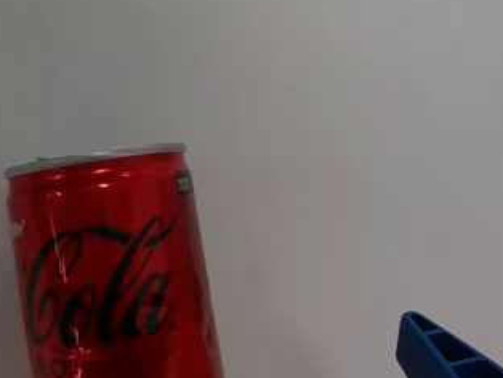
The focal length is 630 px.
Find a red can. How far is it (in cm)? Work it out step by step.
Location: (119, 321)
Opposite edges: (33, 368), (216, 338)
Apparent span = sqrt((216 - 33)^2 + (368 - 338)^2) = 185 px
Actual span ≈ 4.9 cm
Depth = focal length * actual span / apparent span = 630 * 4.9 / 185 = 16.7 cm
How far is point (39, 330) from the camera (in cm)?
16.1
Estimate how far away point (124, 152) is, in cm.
15.8
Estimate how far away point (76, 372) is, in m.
0.154
